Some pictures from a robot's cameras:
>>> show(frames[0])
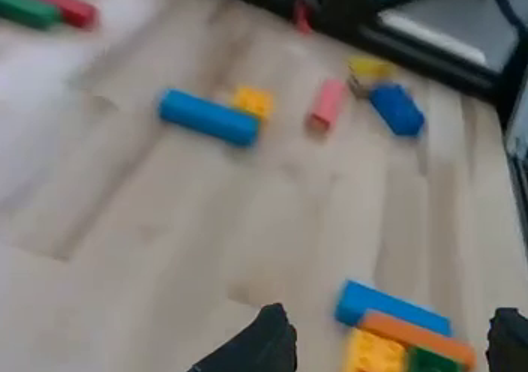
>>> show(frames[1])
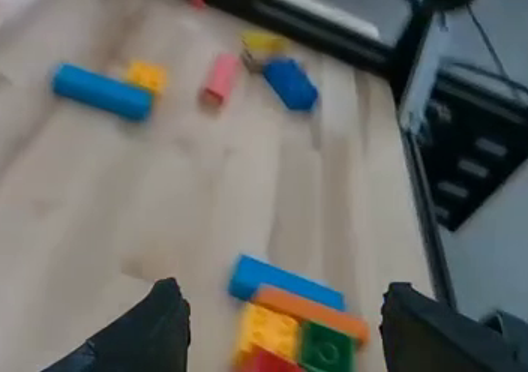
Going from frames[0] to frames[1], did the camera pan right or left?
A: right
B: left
A
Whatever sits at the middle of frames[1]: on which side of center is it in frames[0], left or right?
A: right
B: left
A
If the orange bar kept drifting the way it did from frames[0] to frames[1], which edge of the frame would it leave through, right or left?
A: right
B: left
B
